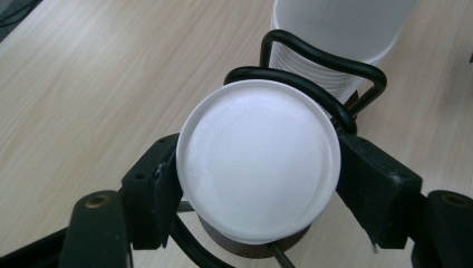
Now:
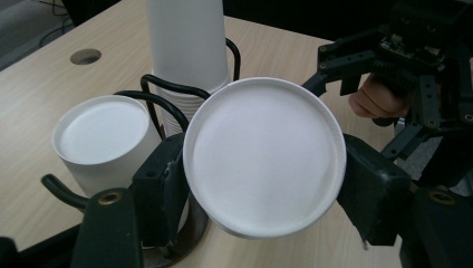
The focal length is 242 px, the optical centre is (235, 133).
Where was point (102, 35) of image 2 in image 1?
out of view
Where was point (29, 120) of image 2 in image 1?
[99, 57]
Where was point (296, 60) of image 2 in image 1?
out of view
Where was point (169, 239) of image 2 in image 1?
on the gripper
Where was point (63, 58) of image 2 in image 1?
out of view
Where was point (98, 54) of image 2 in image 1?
out of view
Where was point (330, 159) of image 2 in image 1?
moved
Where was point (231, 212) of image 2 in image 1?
moved
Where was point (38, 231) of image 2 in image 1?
hidden
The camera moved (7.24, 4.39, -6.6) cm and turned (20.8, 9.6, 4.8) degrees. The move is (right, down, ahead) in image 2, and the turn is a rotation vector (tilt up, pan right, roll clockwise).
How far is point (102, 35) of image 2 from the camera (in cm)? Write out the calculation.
In image 1: out of view, so can't triangulate
Depth ≈ 46.2 cm
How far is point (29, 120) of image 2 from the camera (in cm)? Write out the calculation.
In image 1: (99, 57)
Lens distortion: small
Without the rotation = (99, 57) rotated by (-20.8, -9.6, -4.8) degrees = (44, 158)
Disparity in y = 158 − 120 = 38 px
Pixels from centre = 158 − 133 = 25 px
Depth = (focal length × move down − pixels from centre × move ahead) / disparity = (242 × 4.39 − 25 × (-6.6)) / 38 = (1062.38 − (-165)) / 38 = 1227.38 / 38 = 32.3 cm
